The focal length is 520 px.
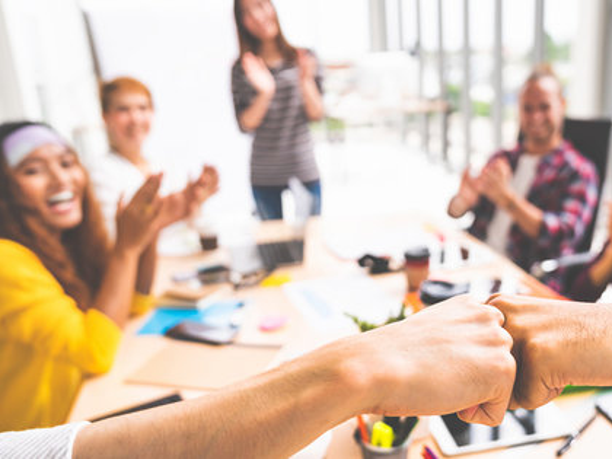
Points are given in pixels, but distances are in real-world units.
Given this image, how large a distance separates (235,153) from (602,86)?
115 inches

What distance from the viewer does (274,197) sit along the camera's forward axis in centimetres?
284

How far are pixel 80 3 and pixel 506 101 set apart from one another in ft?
12.9

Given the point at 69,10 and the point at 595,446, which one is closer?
the point at 595,446

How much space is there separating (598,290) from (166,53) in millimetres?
3376

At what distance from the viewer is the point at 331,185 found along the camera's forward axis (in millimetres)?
6319

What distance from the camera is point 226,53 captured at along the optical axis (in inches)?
157

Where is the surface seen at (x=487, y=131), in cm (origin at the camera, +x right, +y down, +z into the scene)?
(208, -112, 579)

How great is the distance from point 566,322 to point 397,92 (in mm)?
5549

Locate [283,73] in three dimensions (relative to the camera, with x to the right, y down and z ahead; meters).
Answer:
(-0.11, -0.80, 2.68)

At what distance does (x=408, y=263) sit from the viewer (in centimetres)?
148

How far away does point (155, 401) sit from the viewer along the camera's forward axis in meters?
1.07

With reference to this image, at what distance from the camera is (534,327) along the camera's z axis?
0.71 m

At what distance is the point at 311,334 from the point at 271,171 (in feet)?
5.26

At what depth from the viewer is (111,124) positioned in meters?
2.36

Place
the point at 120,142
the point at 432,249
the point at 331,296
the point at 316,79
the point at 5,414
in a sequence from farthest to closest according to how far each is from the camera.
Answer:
the point at 316,79
the point at 120,142
the point at 432,249
the point at 331,296
the point at 5,414

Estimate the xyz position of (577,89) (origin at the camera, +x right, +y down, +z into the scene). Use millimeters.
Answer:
(2118, -1092, 3868)

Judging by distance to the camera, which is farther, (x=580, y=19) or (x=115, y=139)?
(x=580, y=19)

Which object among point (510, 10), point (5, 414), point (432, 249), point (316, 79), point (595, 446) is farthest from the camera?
point (510, 10)

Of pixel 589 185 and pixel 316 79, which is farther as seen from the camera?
pixel 316 79

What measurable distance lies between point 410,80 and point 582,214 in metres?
4.24

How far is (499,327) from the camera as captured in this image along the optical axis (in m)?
0.70

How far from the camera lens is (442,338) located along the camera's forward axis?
68 centimetres
